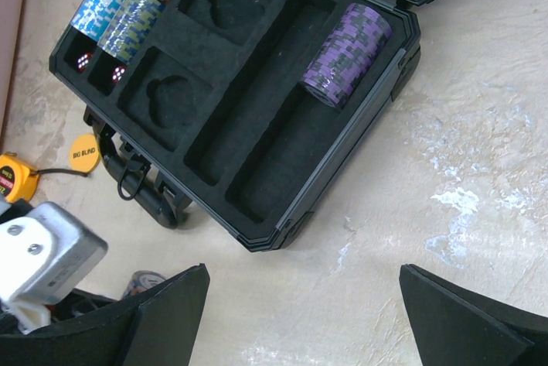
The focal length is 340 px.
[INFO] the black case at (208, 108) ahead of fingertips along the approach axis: 0.168 meters
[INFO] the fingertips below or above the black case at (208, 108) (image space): below
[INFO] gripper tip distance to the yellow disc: 0.365 meters
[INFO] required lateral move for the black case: left
